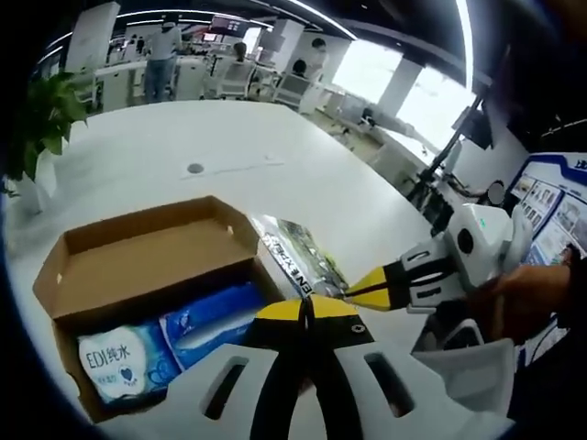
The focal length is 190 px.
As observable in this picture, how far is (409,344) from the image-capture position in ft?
0.900

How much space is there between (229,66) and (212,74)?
1.456ft

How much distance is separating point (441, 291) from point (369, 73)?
18.639ft

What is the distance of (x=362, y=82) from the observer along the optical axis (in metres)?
4.212

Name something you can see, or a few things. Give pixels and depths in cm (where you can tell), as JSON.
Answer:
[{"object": "white-and-blue wet-wipe pack", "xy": [124, 359]}, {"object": "pouch", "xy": [297, 258], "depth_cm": 14.6}, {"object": "blue soft pack", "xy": [213, 321], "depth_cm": 16.5}]

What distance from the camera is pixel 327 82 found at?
476.0cm

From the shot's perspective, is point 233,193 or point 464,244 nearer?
point 464,244

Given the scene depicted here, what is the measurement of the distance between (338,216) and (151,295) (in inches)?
16.46

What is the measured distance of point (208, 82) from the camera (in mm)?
2133

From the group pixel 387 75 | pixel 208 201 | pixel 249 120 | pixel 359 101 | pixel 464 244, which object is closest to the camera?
pixel 464 244

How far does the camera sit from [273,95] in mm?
2593

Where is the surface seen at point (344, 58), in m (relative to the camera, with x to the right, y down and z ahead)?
(1.235, -4.480, 4.220)

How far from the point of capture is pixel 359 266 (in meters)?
0.379

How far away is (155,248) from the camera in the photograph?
0.685 feet

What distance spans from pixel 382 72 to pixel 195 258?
5623 mm

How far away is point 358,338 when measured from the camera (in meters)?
0.060

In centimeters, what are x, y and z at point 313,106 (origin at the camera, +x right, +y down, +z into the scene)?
(25.8, -238.9, 392.5)

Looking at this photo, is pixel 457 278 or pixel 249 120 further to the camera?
pixel 249 120
